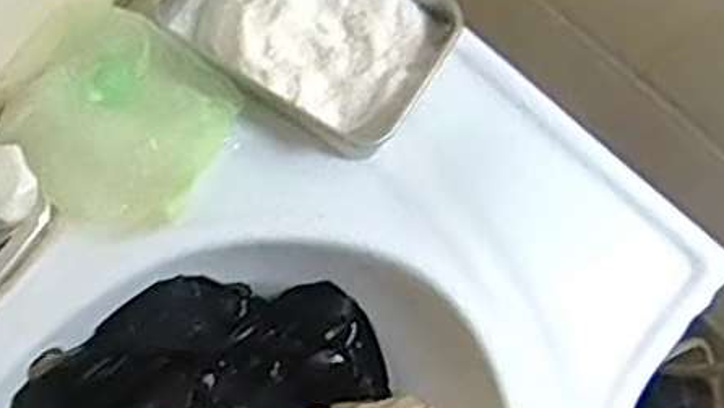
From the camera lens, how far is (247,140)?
530 millimetres

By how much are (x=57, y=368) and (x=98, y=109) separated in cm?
15.0

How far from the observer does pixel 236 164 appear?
20.76 inches

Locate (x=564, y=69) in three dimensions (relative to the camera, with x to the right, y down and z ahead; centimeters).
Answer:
(15.6, -10.7, 80.9)

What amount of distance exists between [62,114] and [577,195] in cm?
28.4

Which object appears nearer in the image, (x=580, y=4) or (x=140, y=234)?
(x=140, y=234)

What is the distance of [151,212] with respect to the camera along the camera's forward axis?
51.8 centimetres

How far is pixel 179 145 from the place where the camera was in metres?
0.518

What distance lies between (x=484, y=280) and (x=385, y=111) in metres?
0.106

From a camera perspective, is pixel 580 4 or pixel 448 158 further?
pixel 580 4

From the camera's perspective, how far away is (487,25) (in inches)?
32.24

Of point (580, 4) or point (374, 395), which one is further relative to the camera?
point (580, 4)

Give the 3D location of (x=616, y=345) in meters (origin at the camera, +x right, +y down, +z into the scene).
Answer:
(0.128, 0.073, 0.531)

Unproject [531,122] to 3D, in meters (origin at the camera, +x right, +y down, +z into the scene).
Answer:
(0.090, -0.045, 0.556)

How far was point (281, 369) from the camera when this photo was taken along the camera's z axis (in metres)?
0.557

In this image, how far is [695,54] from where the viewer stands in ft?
2.367

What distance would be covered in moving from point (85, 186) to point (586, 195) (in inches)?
10.74

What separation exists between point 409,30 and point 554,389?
0.204 metres

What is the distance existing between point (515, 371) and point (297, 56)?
204 millimetres

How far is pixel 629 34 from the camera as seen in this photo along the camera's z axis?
0.747 m

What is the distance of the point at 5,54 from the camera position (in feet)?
1.595
